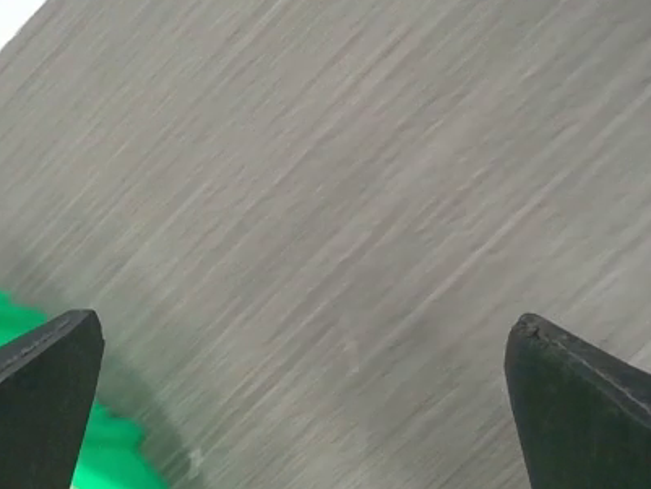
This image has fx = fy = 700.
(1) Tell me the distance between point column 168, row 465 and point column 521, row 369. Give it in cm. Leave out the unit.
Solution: 22.9
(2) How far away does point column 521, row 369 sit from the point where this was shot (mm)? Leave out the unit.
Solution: 141
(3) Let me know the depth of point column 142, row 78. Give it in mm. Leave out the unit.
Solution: 400
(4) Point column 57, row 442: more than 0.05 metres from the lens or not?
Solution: yes
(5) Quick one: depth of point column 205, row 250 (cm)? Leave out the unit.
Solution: 35.0
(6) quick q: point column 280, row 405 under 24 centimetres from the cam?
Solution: no
